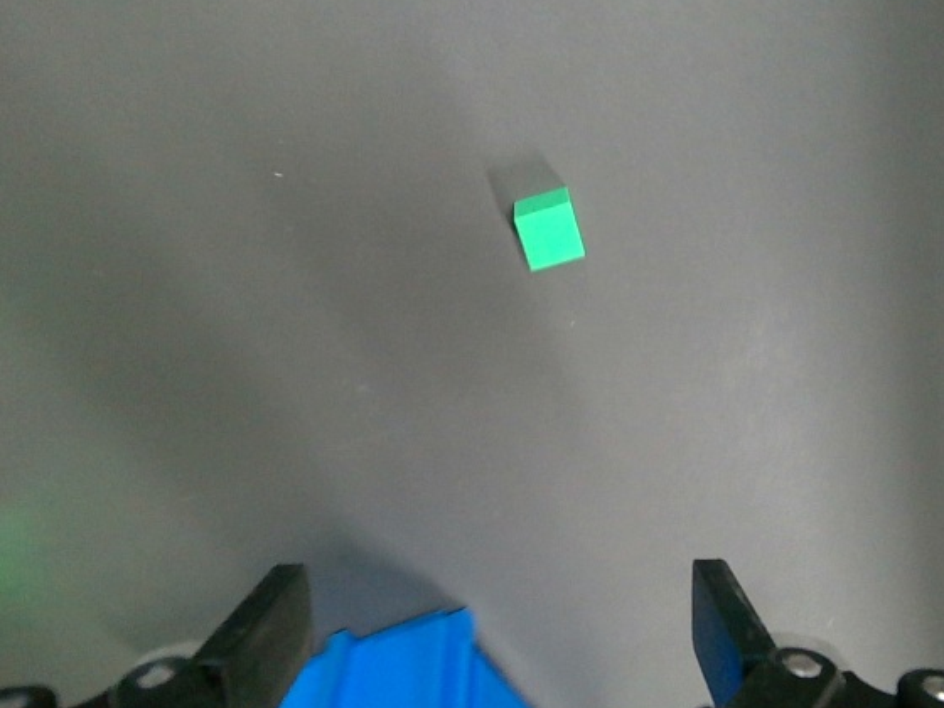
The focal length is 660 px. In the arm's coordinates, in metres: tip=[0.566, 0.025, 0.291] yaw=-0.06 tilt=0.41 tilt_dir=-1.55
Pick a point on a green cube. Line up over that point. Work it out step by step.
Green cube: at (548, 230)
Spot straight below the gripper: (510, 235)
Error right in the image ≈ 0.023 m
Error up in the image ≈ 0.013 m
Image right, in the arm's axes = (cos(yaw), sin(yaw)) = (cos(-0.06), sin(-0.06)) = (0.998, -0.060)
Image up, in the arm's axes = (-sin(yaw), cos(yaw)) = (0.060, 0.998)
Move = error right × image right + error up × image up = 0.023 × (0.998, -0.060) + 0.013 × (0.060, 0.998) = (0.024, 0.012) m
Goal = tip + move = (0.566, 0.025) + (0.024, 0.012) = (0.590, 0.037) m
Distance to move = √(0.024² + 0.012²) = 0.027 m
Lined up already (within 0.02 m)? 0.027 ≥ 0.02, so no
